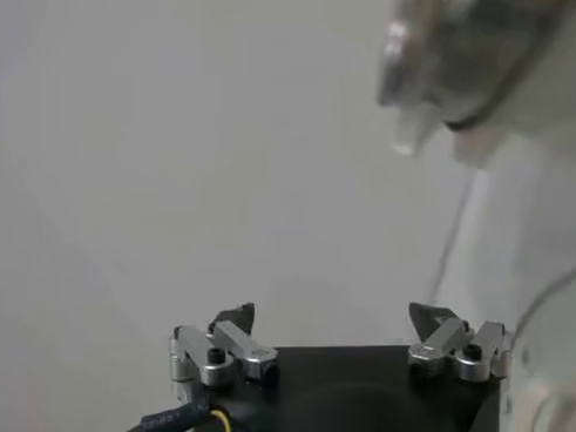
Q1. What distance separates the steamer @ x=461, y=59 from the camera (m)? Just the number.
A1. 0.241

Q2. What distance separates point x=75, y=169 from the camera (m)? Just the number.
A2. 0.696

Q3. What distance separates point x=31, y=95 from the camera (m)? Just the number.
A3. 0.691

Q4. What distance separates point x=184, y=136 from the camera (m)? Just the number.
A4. 0.671

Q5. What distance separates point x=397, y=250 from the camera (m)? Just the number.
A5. 0.672

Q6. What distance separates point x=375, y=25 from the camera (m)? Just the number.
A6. 0.622

